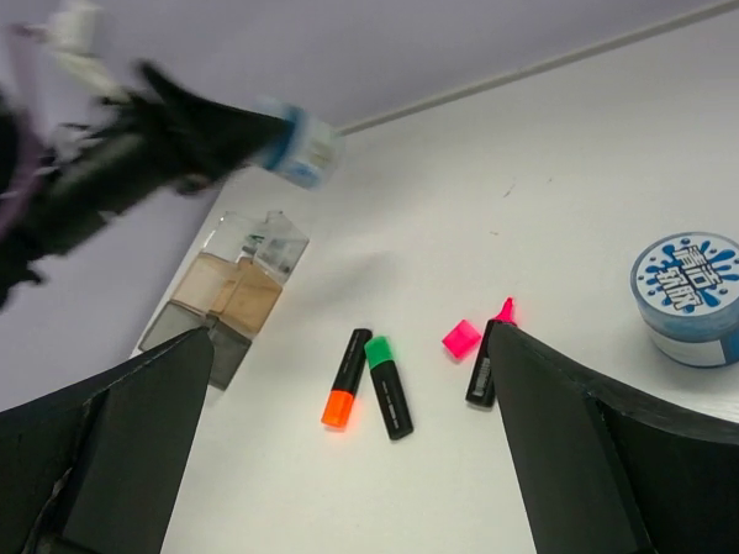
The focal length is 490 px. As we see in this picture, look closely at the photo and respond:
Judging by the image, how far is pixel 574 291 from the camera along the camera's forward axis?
0.409 metres

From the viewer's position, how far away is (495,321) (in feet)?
1.384

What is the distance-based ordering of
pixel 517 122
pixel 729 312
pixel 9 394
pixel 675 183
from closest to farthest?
1. pixel 729 312
2. pixel 675 183
3. pixel 517 122
4. pixel 9 394

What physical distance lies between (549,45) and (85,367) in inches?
33.04

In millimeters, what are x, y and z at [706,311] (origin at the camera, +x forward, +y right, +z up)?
(275, 191, -20)

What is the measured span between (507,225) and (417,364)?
0.166 meters

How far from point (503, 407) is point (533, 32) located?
57.3cm

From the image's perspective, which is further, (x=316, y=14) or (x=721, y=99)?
(x=316, y=14)

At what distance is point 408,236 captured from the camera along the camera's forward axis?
0.571 m

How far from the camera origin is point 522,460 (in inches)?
4.78

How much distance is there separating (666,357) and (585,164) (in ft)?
0.694

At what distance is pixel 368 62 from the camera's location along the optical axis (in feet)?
2.276

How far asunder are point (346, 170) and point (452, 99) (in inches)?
7.23

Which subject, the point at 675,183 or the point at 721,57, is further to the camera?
the point at 721,57

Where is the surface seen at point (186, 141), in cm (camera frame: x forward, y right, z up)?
(34.9, -13.2, 9.8)

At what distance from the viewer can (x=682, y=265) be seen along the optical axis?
29.9cm

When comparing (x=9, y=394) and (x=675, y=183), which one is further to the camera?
(x=9, y=394)

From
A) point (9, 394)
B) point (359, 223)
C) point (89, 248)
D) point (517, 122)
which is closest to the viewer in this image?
point (517, 122)

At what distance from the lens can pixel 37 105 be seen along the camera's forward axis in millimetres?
757

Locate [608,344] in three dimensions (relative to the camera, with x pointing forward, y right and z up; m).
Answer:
(0.369, 0.181, -0.051)

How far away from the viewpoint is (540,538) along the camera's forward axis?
109mm

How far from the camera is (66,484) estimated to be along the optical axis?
0.255ft

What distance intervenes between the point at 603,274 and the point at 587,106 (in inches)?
8.32
